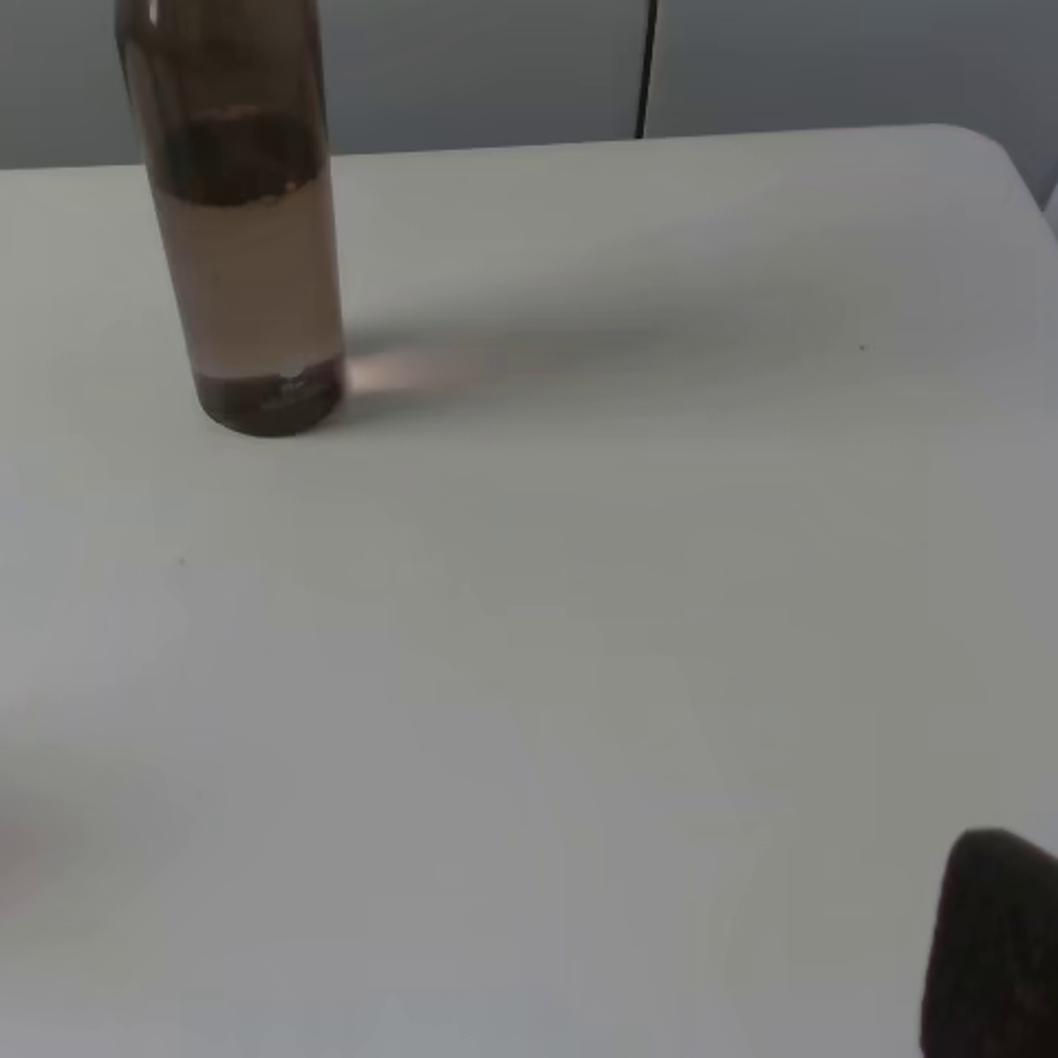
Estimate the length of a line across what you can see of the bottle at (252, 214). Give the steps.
True span ≈ 6.4 cm
Endpoints: (158, 221), (334, 208)
Apparent span = √((334 − 158)² + (221 − 208)²) = 176 px
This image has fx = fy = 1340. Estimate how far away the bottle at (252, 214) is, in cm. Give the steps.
Distance = focal length × true span / apparent span = 1340 × 6.4 / 176 = 48.7 cm
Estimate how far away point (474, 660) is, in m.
0.46
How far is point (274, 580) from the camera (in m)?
0.49
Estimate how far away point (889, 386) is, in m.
0.55
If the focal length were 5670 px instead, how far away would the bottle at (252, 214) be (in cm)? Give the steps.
Distance = focal length × true span / apparent span = 5670 × 6.4 / 176 = 206.2 cm
